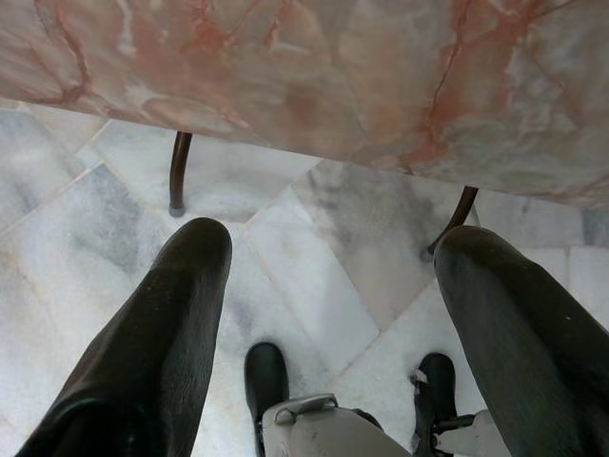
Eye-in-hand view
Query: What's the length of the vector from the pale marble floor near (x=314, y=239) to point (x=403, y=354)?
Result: about 10.3 inches
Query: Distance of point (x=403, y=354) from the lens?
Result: about 27.0 inches
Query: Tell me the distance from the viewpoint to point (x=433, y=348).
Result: about 27.4 inches
